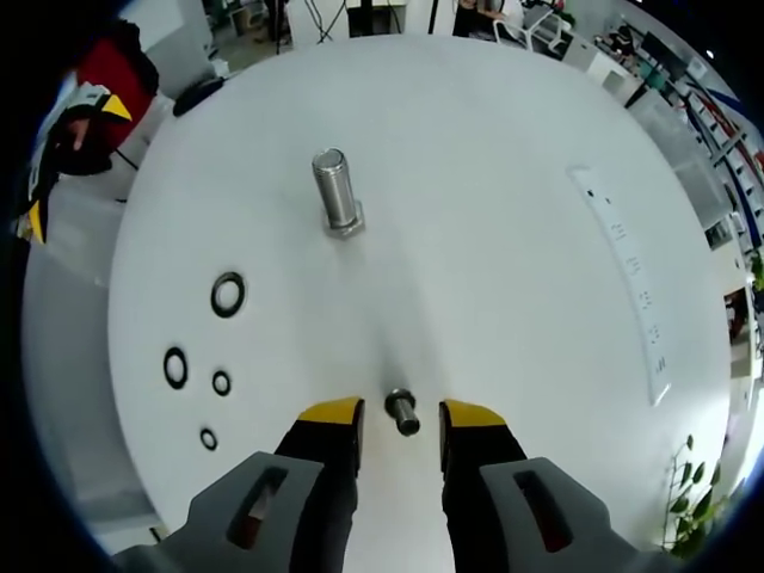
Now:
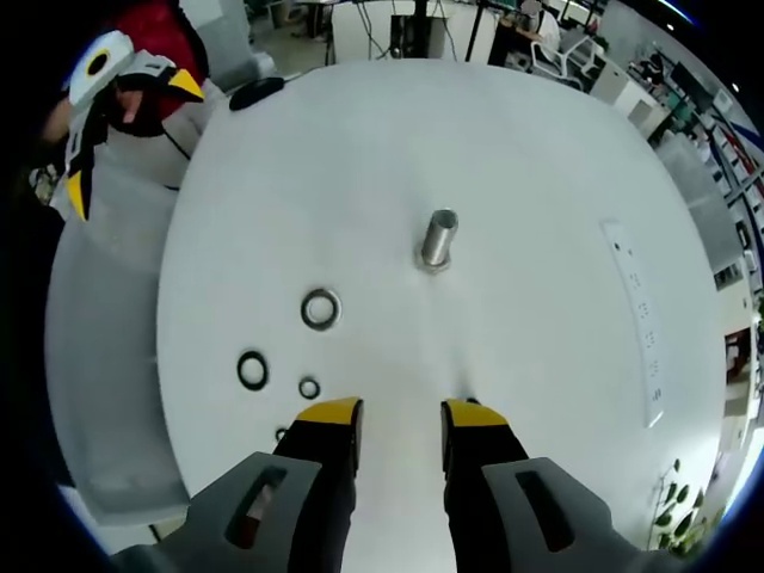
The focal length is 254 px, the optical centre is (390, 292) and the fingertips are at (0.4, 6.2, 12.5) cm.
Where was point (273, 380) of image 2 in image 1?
[191, 375]
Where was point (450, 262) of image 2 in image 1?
[362, 220]
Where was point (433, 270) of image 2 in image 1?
[343, 233]
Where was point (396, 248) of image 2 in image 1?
[307, 218]
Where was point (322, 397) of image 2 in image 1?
[234, 393]
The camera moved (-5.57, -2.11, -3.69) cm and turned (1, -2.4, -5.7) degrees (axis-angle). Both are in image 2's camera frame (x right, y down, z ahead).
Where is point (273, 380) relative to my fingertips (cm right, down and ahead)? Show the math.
Match in image 1: (191, 375)
Lens distortion: too large to triangulate
Depth by eye ≈ 18.6 cm
Right of the camera ≈ -9.7 cm
Down from the camera ≈ 7.3 cm
From the fingertips = (right, down, depth) − fingertips = (-9.7, 7.3, 18.6) − (0.4, 6.2, 12.5) = (-10.1, 1.1, 6.1) cm
Between the fingers? no
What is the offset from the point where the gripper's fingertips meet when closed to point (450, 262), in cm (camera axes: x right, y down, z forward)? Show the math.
Match in image 1: (362, 220)
Lens distortion: small
Without the rotation = (362, 220) rotated by (-1, 2.4, 5.7) degrees = (380, 223)
Disparity in x = 380 − 450 = -70 px
Pixels from centre = 380 − 390 = -10 px
Depth = (focal length × move right − pixels from centre × move ahead) / disparity = (254 × (-5.57) − (-10) × (-3.69)) / (-70) = (-1414.78 − 36.9) / (-70) = -1451.68 / (-70) = 20.7 cm
Right of the camera = (x − centre x) × depth / focal length = (450 − 390) × 20.7 / 254 = 4.9 cm
Down from the camera = (y − centre y) × depth / focal length = (262 − 292) × 20.7 / 254 = -2.4 cm
From the fingertips = (right, down, depth) − fingertips = (4.9, -2.4, 20.7) − (0.4, 6.2, 12.5) = (4.5, -8.6, 8.2) cm
Between the fingers? no
